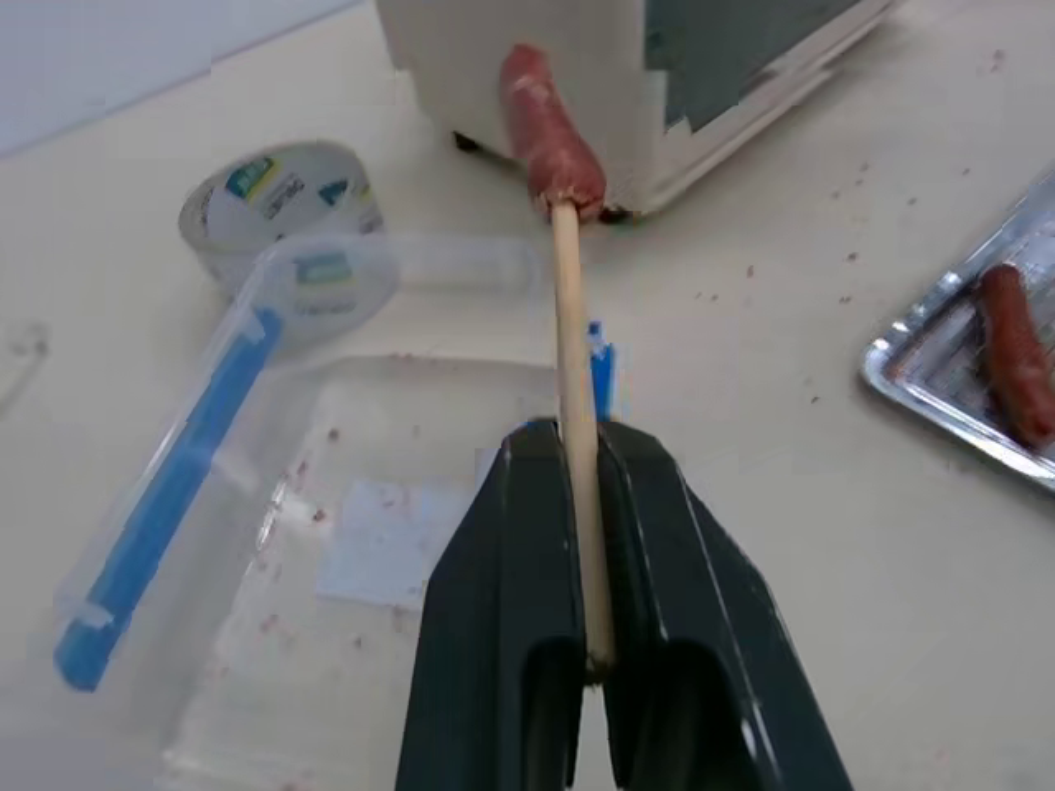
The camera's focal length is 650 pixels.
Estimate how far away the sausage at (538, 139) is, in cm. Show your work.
Real size ~ 1.4 cm
Endpoints: (513, 152), (572, 122)
Size in the image = sqrt((572 - 513)**2 + (152 - 122)**2) = 66 px
Depth = focal length * real size / size in the image = 650 * 1.4 / 66 = 13.8 cm
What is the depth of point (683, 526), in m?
0.069
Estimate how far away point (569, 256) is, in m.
0.111
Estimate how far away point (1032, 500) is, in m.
0.223
